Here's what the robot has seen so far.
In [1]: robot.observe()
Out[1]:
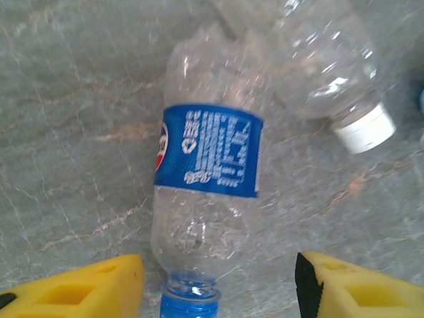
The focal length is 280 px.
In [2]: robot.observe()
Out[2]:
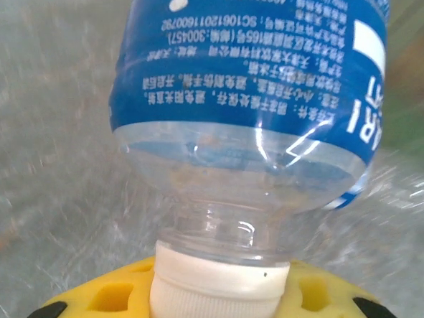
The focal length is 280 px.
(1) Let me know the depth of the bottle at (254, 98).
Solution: approximately 5.8 cm
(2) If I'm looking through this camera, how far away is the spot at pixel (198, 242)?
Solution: approximately 6.2 cm
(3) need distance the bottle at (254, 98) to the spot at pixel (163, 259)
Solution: approximately 4.0 cm
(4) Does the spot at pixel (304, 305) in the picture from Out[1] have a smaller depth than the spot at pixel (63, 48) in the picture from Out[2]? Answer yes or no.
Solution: yes
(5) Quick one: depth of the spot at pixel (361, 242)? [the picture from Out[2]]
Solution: approximately 25.6 cm
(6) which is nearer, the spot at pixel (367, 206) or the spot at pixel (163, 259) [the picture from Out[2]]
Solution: the spot at pixel (163, 259)
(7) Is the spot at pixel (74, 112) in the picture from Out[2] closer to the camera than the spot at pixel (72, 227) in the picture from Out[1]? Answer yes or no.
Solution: no
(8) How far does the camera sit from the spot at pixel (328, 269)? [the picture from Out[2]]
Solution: approximately 23.7 cm
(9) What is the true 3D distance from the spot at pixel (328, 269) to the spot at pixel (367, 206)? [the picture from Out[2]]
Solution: approximately 6.9 cm
